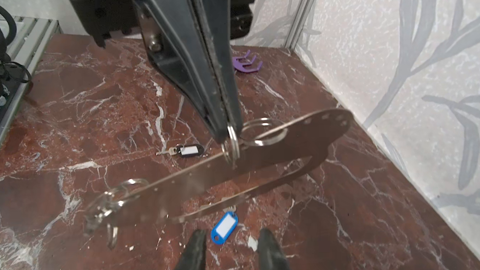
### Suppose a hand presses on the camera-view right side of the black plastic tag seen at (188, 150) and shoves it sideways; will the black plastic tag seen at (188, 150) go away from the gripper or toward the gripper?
away from the gripper

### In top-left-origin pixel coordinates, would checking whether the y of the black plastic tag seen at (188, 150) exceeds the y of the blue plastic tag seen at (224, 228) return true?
no

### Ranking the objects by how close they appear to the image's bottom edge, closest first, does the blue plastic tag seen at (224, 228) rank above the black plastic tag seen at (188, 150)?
yes

